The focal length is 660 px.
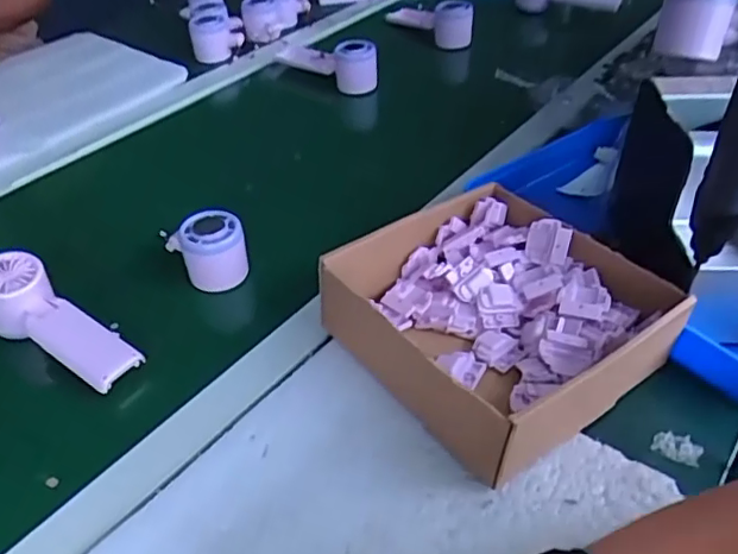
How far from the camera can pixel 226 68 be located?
104.3 centimetres

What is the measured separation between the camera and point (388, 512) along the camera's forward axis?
0.423 metres

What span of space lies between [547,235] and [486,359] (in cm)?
12.4

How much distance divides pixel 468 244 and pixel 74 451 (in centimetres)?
53.3

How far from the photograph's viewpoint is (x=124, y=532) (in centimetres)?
41.5

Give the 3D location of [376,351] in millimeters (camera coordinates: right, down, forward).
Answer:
(5, 54, 483)

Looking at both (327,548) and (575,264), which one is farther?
(575,264)

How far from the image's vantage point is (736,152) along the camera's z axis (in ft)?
1.269

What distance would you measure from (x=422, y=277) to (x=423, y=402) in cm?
13.7

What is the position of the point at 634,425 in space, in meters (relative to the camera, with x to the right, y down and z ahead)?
(0.192, 0.107, 0.481)

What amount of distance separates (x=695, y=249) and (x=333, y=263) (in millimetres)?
258

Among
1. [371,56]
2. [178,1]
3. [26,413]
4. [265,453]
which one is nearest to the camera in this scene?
[265,453]

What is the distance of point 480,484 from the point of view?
436 millimetres

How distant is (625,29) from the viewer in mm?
1218

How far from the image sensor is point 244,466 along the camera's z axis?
45.7cm

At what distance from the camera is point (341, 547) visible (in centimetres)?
40.5

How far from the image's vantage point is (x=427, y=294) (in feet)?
1.832

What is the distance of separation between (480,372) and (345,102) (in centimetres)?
58.4

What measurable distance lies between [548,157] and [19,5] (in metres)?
0.975

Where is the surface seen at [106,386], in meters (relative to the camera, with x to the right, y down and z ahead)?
(-0.204, 0.085, 0.509)

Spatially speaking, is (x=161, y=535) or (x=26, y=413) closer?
(x=161, y=535)

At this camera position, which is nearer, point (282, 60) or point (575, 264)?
point (575, 264)

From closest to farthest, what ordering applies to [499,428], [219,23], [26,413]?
[499,428] < [26,413] < [219,23]
